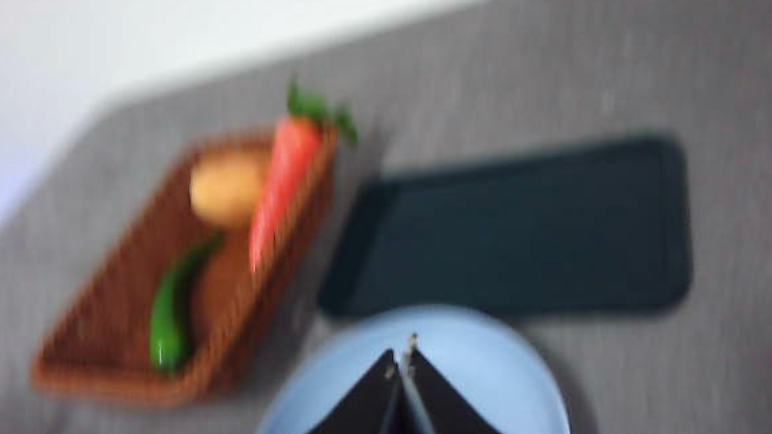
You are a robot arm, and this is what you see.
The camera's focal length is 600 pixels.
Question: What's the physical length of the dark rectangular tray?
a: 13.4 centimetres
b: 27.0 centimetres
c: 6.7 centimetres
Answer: b

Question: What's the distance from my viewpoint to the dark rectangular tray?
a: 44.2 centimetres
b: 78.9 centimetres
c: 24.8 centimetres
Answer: a

